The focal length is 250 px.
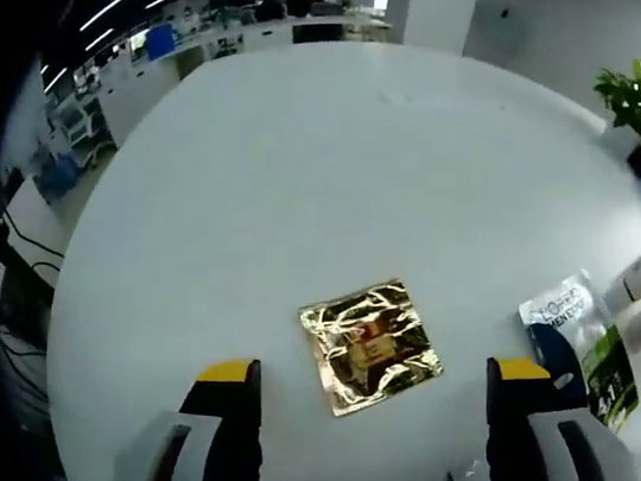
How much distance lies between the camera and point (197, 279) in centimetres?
15.8

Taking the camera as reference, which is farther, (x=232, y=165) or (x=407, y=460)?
(x=232, y=165)

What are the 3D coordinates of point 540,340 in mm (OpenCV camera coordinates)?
(140, 65, 106)

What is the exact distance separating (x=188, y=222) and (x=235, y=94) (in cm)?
28.5

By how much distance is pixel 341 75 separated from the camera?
0.382m

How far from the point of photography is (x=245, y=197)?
0.655 ft

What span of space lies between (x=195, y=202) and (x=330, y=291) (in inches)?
5.73

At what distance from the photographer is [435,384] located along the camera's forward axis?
0.109 m

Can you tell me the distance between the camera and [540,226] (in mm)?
167

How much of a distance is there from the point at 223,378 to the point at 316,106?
31.2 cm

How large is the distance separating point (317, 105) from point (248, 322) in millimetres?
278

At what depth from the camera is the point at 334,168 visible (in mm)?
214

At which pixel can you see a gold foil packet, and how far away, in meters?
[368, 345], 0.126 meters

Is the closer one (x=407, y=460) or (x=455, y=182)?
(x=407, y=460)

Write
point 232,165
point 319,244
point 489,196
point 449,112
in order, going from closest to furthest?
point 319,244
point 489,196
point 232,165
point 449,112

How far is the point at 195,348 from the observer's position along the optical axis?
5.13 inches

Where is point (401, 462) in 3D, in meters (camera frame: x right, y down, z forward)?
(0.035, 0.113, 0.086)

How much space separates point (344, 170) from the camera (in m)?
0.212
